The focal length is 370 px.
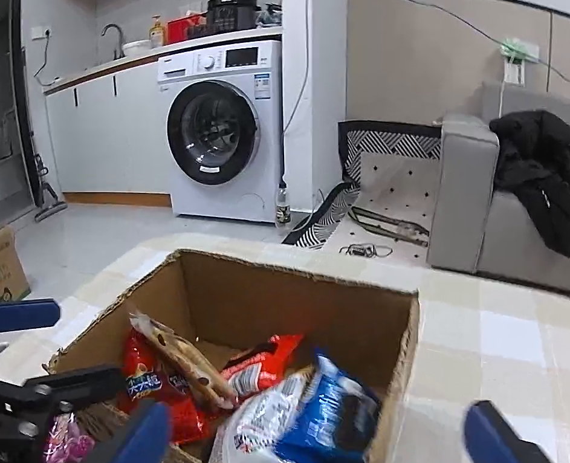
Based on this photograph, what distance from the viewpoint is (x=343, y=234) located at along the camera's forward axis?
1.74 metres

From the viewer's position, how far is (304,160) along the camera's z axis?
5.597ft

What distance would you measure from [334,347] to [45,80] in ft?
9.72

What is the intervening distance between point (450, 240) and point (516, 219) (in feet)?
0.91

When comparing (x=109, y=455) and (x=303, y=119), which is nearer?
(x=109, y=455)

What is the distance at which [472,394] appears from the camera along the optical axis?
280mm

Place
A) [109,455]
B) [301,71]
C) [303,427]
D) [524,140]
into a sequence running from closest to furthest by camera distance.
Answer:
[109,455], [303,427], [524,140], [301,71]

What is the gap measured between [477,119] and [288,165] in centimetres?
91.3

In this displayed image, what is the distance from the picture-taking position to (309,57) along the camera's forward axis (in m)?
1.50

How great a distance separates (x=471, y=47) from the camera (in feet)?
5.24

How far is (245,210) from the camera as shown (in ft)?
6.23

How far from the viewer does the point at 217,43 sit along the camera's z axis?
163.3cm

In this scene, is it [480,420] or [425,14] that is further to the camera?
[425,14]

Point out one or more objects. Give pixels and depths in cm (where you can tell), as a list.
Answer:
- open cardboard box (300, 276): 27.4 cm
- clear cracker pack (187, 362)
- blue cookie pack (330, 428): 17.6 cm

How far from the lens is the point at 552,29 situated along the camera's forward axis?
52.97 inches

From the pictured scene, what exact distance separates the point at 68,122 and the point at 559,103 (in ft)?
9.76

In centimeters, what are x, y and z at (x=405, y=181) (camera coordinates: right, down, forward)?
(65.6, -29.5, 197.8)

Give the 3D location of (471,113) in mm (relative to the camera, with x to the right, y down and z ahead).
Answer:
(960, -672, 1734)
